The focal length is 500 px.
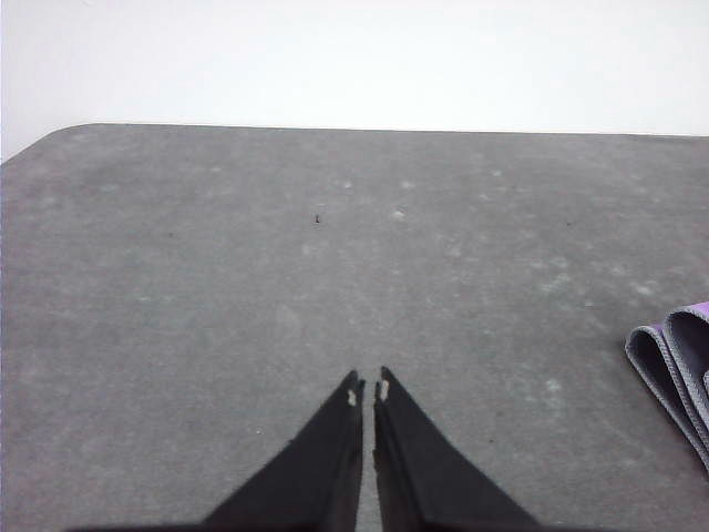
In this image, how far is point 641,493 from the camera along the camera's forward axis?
23.7 cm

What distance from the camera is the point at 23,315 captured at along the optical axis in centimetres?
33.2

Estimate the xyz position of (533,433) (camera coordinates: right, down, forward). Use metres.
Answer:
(0.086, 0.088, 0.265)

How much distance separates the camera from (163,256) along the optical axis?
40.2 centimetres

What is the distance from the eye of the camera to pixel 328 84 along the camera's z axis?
67.2 centimetres

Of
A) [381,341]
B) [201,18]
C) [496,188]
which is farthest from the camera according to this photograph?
[201,18]

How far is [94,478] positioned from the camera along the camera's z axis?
234mm

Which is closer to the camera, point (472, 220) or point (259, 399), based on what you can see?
point (259, 399)

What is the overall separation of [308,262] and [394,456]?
32.3 centimetres

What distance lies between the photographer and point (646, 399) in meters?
0.289

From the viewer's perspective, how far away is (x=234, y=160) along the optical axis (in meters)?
0.598

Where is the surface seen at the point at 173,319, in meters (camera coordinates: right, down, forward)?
(-0.129, 0.036, 0.334)

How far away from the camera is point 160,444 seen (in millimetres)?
251

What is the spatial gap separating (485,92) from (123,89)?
0.482 meters

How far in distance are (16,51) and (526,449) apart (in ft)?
2.465

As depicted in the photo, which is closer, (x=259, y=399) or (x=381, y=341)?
(x=259, y=399)

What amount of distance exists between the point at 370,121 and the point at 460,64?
0.453 feet

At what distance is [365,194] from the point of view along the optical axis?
0.523 metres

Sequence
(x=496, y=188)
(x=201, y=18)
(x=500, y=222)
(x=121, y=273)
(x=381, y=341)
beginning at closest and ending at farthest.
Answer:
(x=381, y=341)
(x=121, y=273)
(x=500, y=222)
(x=496, y=188)
(x=201, y=18)

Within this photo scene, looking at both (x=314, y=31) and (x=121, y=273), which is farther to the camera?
(x=314, y=31)

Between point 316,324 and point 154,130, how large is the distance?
1.608 ft

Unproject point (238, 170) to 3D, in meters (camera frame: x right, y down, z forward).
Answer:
(-0.147, -0.108, 0.571)

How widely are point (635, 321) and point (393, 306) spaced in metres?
0.167
